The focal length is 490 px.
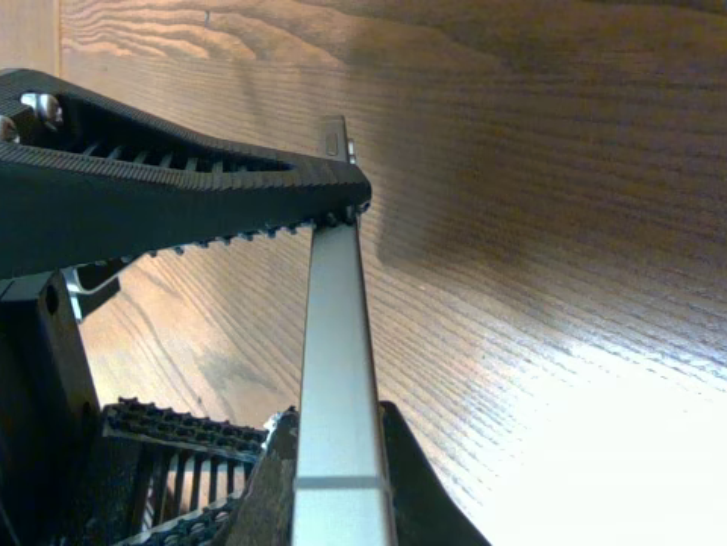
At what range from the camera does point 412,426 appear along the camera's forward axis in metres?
0.210

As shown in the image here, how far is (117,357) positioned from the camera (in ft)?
1.741

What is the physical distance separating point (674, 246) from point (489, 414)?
0.271 ft

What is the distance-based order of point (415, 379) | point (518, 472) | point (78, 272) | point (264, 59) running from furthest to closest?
point (264, 59) > point (415, 379) > point (518, 472) > point (78, 272)

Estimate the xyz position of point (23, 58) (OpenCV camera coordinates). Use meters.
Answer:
(-0.434, -0.275, 0.587)

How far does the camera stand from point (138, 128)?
0.095 meters

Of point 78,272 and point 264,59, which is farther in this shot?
point 264,59

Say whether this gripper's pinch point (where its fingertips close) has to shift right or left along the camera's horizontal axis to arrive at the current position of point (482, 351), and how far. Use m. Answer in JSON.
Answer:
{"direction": "right", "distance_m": 0.051}

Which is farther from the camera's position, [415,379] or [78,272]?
[415,379]

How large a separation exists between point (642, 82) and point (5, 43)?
2.355 feet

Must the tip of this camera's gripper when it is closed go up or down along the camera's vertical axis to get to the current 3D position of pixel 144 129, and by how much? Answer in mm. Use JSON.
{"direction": "up", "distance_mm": 63}

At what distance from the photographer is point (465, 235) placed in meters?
0.183

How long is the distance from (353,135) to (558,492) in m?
0.159

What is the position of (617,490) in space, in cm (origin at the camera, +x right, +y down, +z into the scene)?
(7.5, 6.5, 15.2)

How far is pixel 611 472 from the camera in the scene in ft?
0.501

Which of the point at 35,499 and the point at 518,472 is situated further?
the point at 518,472

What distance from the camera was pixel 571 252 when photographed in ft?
0.510

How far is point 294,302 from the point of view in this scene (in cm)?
26.7

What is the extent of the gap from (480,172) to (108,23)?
45.7 cm

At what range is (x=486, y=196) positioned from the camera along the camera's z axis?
0.574 feet

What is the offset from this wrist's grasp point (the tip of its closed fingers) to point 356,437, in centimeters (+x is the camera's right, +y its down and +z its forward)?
(0.7, -1.0, -2.2)

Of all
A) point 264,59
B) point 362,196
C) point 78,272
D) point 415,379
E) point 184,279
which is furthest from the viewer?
point 184,279

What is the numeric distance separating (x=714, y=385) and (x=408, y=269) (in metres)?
0.106

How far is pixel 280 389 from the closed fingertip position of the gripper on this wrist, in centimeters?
19.6

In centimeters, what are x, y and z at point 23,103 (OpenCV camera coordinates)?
(-6.0, -3.0, 8.2)

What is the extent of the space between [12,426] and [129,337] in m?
0.424

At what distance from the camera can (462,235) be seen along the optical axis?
7.23 inches
